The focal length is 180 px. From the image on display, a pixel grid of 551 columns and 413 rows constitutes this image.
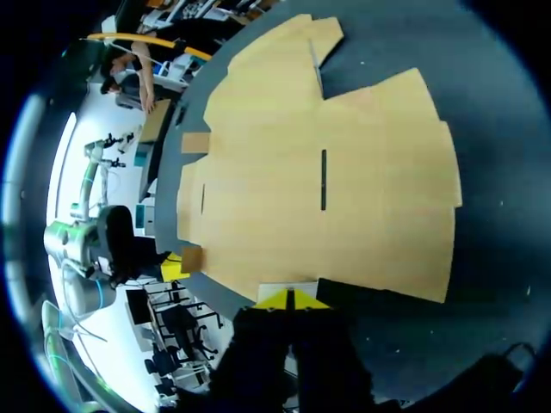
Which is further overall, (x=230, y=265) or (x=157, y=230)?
(x=157, y=230)

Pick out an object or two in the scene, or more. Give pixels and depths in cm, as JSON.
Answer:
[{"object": "sheet", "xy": [267, 172], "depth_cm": 15.8}]

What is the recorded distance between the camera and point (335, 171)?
0.116 meters

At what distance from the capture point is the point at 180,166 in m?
0.346

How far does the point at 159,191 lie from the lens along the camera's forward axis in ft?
1.647

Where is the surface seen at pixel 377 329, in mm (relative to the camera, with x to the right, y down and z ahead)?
(58, 70, 92)

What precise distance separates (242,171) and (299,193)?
0.264 ft

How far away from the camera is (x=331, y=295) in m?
0.114

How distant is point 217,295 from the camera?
0.712 ft

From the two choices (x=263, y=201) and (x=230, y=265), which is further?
(x=230, y=265)

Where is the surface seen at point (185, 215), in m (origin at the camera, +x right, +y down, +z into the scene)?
(-0.177, -0.010, 0.275)

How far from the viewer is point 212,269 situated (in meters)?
0.218

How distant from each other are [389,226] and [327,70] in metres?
0.144

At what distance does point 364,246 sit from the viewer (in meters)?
0.102

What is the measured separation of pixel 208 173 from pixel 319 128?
0.586 feet

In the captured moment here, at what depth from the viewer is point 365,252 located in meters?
0.101

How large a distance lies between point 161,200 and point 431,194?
62.5cm

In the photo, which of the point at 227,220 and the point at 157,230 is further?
the point at 157,230
